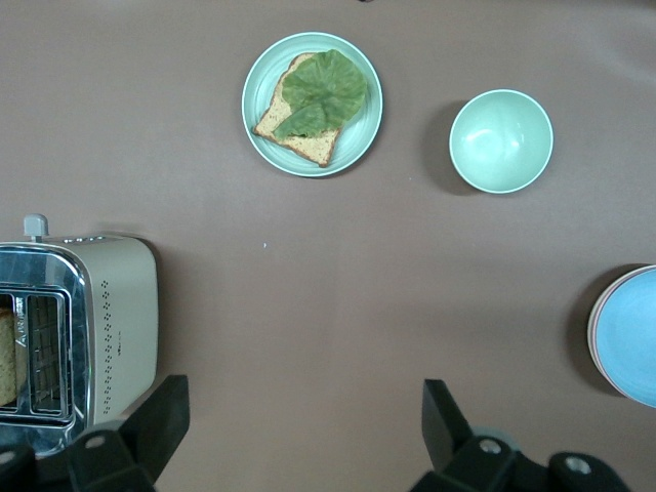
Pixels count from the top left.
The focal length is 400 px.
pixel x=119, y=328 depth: 0.504 m
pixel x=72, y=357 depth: 0.451 m
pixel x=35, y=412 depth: 0.466 m
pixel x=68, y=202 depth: 0.609 m
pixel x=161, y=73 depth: 0.586 m
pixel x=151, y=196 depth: 0.603 m
